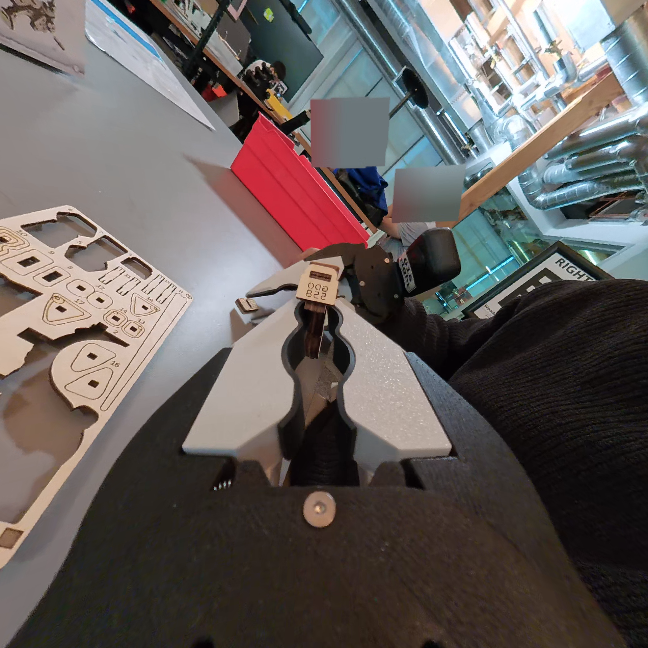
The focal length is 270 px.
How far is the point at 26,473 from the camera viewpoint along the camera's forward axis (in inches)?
3.73

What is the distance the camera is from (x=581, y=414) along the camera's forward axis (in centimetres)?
20.4

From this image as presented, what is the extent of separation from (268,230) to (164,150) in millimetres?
165

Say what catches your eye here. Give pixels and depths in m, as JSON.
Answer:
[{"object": "small wooden assembly", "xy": [317, 287], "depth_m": 0.116}, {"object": "grey table", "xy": [140, 175], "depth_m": 0.262}, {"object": "black sleeve", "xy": [543, 385], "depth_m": 0.244}, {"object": "red bin", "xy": [298, 196], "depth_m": 0.479}, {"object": "laser-cut wooden sheet", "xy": [70, 315], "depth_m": 0.128}]

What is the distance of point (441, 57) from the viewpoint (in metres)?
3.88

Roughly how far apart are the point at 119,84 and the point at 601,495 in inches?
24.54

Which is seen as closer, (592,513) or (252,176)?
(592,513)

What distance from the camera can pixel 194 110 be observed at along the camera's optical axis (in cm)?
54.4

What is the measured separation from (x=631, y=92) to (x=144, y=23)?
340.8 centimetres

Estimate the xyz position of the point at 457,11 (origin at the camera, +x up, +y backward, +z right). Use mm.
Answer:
(4040, -3512, 1729)

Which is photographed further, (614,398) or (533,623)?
(614,398)

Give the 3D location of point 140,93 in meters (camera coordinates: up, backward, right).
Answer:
(0.326, -0.385, -0.261)

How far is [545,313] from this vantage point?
309 mm

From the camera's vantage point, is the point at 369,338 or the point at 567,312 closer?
the point at 369,338

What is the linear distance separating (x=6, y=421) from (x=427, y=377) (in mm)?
150

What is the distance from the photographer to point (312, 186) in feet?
1.53

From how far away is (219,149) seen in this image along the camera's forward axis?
514 millimetres

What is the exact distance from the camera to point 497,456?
6.3cm
